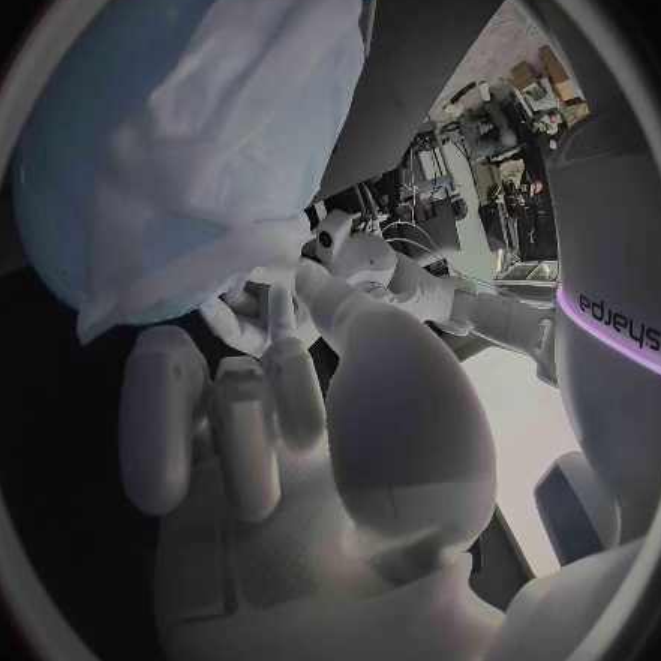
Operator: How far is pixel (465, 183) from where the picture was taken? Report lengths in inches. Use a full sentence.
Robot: In camera coordinates, pixel (465, 183) has a depth of 93 in.
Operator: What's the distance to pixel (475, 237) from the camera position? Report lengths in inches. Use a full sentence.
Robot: From the lens, pixel (475, 237) is about 100 in away.
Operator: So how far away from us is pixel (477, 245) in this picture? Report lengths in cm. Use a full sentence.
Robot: From the viewpoint of this photo, pixel (477, 245) is 256 cm away.
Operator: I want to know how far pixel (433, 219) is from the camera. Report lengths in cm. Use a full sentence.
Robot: Relative to the camera, pixel (433, 219) sits at a depth of 133 cm.
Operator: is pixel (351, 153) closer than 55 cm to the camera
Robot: Yes.
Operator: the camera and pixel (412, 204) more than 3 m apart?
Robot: No.
